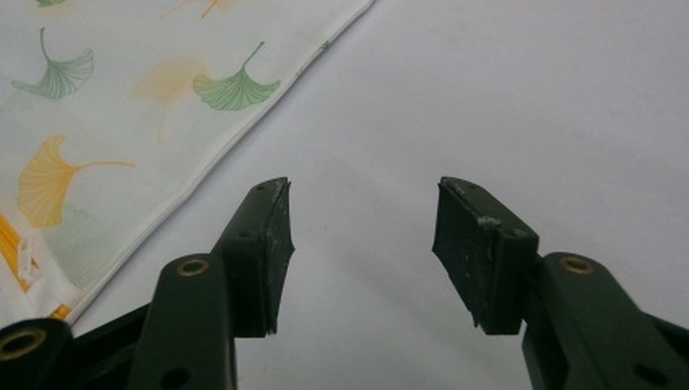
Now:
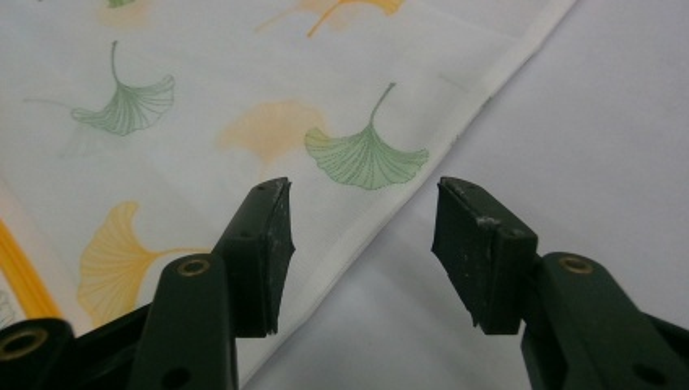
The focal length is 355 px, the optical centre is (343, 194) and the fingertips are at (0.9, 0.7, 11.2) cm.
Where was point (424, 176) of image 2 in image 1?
[277, 96]
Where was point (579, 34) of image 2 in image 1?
out of view
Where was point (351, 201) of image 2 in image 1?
[224, 120]
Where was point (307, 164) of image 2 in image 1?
[195, 100]
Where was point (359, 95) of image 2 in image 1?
[237, 51]
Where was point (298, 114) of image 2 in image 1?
[188, 67]
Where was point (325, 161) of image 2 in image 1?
[208, 97]
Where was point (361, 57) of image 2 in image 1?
[240, 26]
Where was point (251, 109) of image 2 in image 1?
[154, 69]
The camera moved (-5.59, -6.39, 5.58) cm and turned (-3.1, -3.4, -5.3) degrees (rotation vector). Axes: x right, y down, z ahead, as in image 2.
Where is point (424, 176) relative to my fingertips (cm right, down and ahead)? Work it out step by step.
In image 1: (277, 96)
Lens distortion: small
With the camera's turn undone = (277, 96) rotated by (3.1, 3.4, 5.3) degrees = (308, 71)
Parallax in x = 308 - 424 = -116 px
Pixels from centre = 308 - 343 = -35 px
Depth = (focal length * move right - pixels from centre * move ahead) / parallax = (355 * (-5.59) - (-35) * 5.58) / (-116) = (-1984.45 - (-195.3)) / (-116) = -1789.15 / (-116) = 15.4 cm
Right of the camera = (x - centre x) * depth / focal length = (424 - 343) * 15.4 / 355 = 3.5 cm
Down from the camera = (y - centre y) * depth / focal length = (176 - 194) * 15.4 / 355 = -0.8 cm
Offset = (right, down, depth) - fingertips = (3.5, -0.8, 15.4) - (0.9, 0.7, 11.2) = (2.6, -1.5, 4.2) cm
Between the fingers? no
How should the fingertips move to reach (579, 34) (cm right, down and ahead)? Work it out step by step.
In image 1: out of view, so can't triangulate
Depth by eye ≈ 17.9 cm
Right of the camera ≈ 12.0 cm
Down from the camera ≈ -8.2 cm
Offset = (right, down, depth) - fingertips = (12.0, -8.2, 17.9) - (0.9, 0.7, 11.2) = (11.1, -8.9, 6.7) cm
Between the fingers? no
